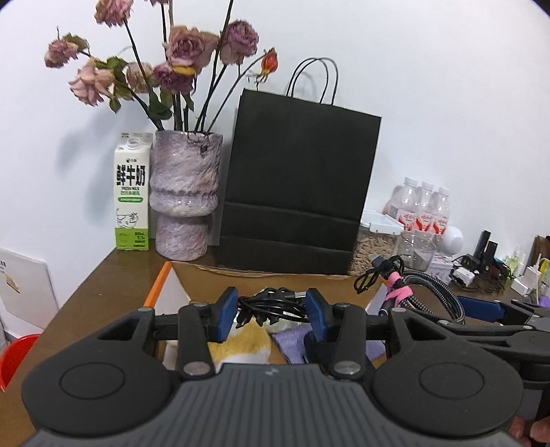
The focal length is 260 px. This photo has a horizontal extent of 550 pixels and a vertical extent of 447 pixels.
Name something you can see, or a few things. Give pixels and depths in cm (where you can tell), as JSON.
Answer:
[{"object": "braided cable", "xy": [443, 292]}, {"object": "purple vase", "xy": [184, 206], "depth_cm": 42.3}, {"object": "milk carton", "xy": [132, 192], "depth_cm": 43.6}, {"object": "yellow plush toy", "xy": [245, 344], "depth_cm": 23.7}, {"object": "open cardboard box", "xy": [156, 289], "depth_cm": 26.3}]

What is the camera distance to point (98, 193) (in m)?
0.523

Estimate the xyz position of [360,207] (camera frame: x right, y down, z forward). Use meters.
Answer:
(0.162, -0.043, 0.458)

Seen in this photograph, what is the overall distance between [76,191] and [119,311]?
0.412m

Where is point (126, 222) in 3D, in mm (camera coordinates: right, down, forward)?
(-290, -16, 450)

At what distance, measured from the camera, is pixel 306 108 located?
0.405 meters

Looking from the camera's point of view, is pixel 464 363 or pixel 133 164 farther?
pixel 133 164

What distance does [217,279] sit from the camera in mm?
346

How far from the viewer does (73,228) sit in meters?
0.544

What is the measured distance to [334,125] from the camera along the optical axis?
413 millimetres

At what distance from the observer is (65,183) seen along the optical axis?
19.75 inches

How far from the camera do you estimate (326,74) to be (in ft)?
1.562

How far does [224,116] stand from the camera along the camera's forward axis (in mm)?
490

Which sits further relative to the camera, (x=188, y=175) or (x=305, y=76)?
(x=305, y=76)

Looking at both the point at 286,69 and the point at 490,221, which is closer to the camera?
the point at 286,69

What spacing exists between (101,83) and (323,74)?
0.433 meters

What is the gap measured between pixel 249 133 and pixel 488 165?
73.2 centimetres

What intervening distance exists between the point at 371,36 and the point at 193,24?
0.408 meters
